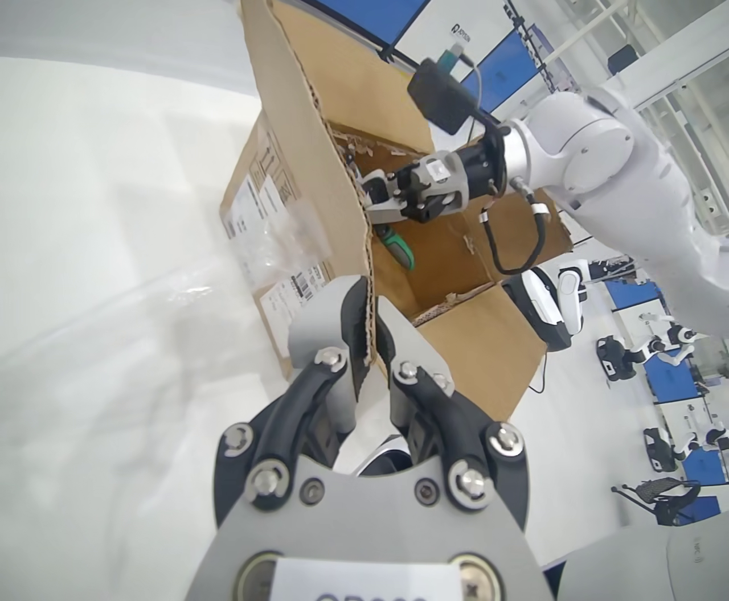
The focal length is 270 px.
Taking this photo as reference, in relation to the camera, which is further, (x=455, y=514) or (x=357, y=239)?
(x=357, y=239)

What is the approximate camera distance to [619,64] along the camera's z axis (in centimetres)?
378.1

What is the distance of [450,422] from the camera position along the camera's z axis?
2.79 inches

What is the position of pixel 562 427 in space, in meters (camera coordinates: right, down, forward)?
(1.650, 1.092, 2.252)

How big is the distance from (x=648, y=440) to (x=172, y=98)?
584.4cm

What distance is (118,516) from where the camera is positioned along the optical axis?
0.201 m

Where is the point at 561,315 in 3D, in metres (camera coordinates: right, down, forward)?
(1.439, 0.111, 2.000)

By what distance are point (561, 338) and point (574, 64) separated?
17.867 feet

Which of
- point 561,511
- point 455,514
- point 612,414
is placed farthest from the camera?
point 612,414

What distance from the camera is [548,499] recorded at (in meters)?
1.783

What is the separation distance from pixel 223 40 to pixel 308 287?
187.1cm

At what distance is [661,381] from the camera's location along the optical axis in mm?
4059

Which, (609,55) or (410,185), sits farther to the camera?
(609,55)

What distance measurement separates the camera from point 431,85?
0.211 metres

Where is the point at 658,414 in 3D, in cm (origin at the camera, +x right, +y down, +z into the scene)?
(480.2, 189.4, 412.4)

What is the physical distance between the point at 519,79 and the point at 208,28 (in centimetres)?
390.6

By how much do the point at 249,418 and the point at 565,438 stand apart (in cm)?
281.6

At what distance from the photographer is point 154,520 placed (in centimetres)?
21.4

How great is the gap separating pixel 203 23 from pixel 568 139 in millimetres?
1922

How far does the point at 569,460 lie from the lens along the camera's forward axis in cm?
213.8

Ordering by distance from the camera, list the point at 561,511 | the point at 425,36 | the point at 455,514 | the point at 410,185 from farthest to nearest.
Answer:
the point at 425,36
the point at 561,511
the point at 410,185
the point at 455,514

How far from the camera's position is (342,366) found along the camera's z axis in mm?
87

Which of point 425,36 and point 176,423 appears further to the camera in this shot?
point 425,36
